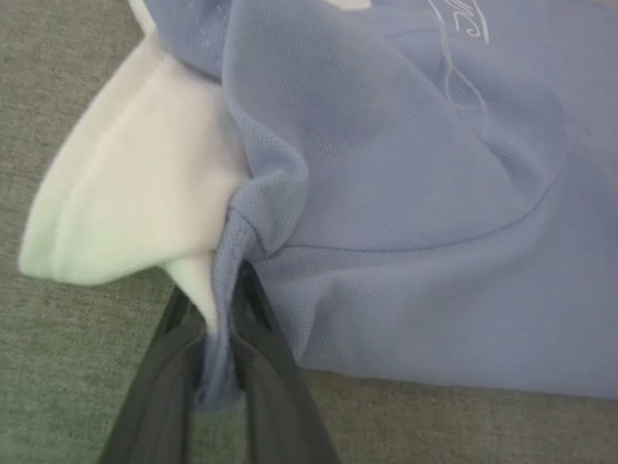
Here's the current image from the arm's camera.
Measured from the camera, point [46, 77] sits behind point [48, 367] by 2.6 centimeters.
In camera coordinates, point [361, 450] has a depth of 11.2 centimeters.
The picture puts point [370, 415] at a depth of 11.3 centimeters.
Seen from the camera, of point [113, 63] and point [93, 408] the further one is point [113, 63].
